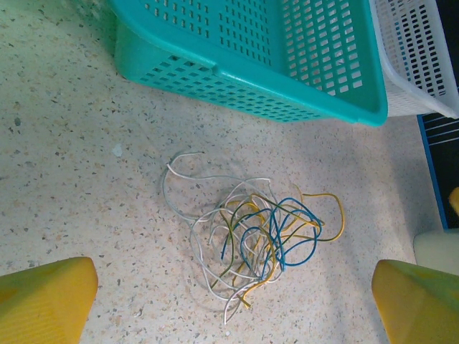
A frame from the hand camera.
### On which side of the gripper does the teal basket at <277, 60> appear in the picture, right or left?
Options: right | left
right

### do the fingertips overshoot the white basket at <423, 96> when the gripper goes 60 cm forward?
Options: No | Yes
Yes

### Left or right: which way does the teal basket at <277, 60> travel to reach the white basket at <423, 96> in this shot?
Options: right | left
right

